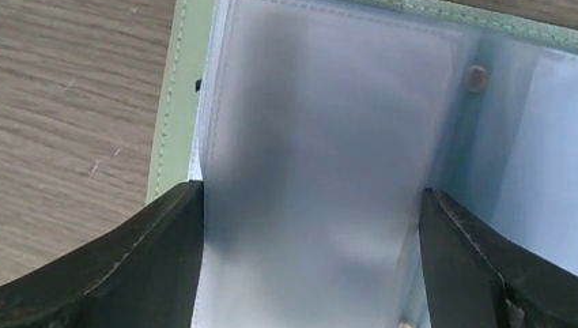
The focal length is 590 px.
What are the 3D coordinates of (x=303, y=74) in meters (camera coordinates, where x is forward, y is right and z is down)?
(0.143, 0.004, -0.022)

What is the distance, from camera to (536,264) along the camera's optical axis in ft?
0.30

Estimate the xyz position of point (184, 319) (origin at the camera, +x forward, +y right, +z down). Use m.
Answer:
(0.127, -0.022, 0.033)

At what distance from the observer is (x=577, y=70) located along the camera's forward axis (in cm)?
12.9

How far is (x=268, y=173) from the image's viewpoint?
0.15m

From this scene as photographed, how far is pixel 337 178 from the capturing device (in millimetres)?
147

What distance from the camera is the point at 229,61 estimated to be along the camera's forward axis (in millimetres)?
146

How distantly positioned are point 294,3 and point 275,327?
3.38 inches

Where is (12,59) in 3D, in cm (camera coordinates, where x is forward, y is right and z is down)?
(18.0, -8.3, -3.2)

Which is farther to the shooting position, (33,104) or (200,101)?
(33,104)

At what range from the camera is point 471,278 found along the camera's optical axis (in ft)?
0.32

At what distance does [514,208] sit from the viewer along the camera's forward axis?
0.457 ft

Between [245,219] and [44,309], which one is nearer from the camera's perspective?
[44,309]

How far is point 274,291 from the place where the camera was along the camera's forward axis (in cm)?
16.0

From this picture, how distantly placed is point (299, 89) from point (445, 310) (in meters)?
0.06

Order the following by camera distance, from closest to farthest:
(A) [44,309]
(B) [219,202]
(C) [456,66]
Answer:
(A) [44,309], (C) [456,66], (B) [219,202]

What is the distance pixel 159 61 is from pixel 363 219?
0.07m

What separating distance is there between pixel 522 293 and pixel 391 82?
0.07 m

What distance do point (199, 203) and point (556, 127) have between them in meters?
0.09

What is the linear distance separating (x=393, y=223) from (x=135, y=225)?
0.06m

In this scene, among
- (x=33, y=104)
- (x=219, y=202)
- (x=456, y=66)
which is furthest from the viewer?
(x=33, y=104)

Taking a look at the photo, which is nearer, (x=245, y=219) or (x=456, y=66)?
(x=456, y=66)

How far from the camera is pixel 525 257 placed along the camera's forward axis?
0.317ft
